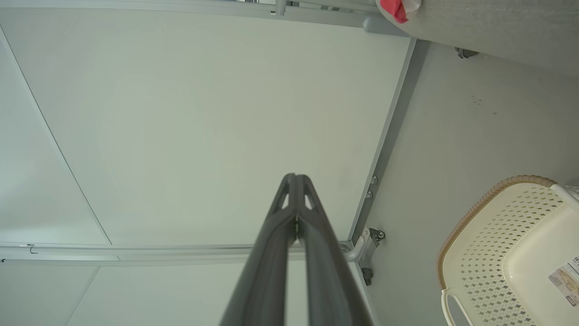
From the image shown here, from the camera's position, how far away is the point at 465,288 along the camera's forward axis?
1.374 feet

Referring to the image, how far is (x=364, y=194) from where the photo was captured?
3.233 ft

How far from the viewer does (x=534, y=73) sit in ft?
1.31

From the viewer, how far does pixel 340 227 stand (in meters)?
1.09

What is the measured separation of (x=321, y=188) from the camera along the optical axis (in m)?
0.95

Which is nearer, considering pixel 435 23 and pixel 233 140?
pixel 435 23

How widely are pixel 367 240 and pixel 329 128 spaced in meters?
0.51

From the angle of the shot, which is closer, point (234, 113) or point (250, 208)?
point (234, 113)

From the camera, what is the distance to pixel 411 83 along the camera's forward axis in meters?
0.76

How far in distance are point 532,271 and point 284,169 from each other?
0.70 m

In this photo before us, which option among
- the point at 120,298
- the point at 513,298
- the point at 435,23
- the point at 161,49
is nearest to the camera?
the point at 435,23

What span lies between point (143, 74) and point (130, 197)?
20.31 inches

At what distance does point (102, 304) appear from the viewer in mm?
793

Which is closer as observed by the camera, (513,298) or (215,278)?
(513,298)

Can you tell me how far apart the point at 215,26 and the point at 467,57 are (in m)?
0.67

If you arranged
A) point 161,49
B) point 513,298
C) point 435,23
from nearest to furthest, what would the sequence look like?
point 435,23 → point 513,298 → point 161,49

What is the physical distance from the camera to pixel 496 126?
47.9 cm

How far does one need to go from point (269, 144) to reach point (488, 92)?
0.63 meters

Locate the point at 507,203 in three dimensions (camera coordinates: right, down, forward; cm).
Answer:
(35.9, 6.9, 34.9)

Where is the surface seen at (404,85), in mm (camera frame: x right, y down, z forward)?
(401, -266, 761)

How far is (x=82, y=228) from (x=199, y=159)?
2.194ft

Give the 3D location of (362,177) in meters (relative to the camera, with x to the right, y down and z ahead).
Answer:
(0.313, 0.066, 0.935)

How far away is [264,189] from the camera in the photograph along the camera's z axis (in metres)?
0.93
